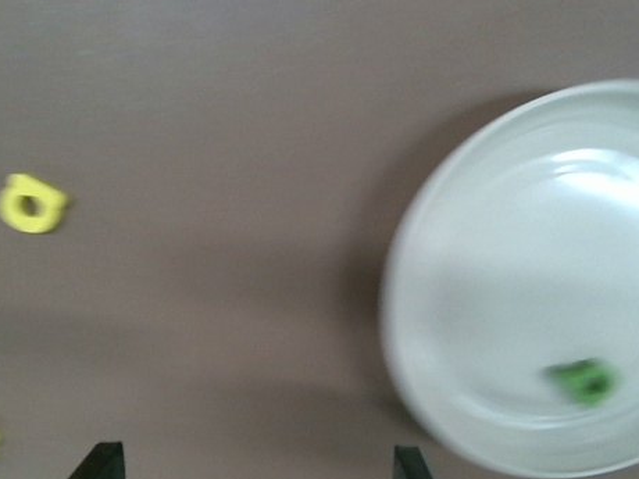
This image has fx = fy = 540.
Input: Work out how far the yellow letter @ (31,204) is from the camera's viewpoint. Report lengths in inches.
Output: 10.1 inches.
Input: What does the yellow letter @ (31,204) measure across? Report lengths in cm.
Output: 2.8 centimeters.
